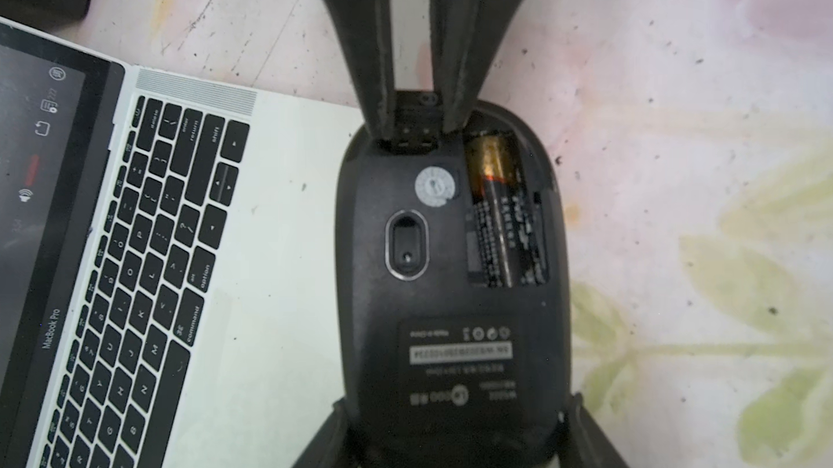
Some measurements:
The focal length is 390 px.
How far am I from the battery, measured at the fingertips?
Options: 10.4 cm | 4.8 cm
4.8 cm
Is the separation between the laptop and the tool tip below 10 cm?
Options: Yes | No
No
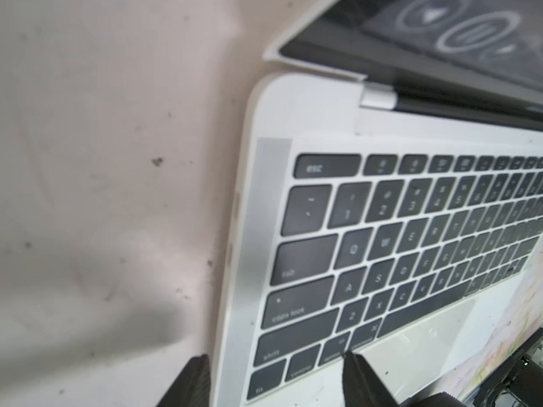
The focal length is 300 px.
How far am I from the laptop, measured at the fingertips?
Options: 8.5 cm | 18.1 cm
8.5 cm
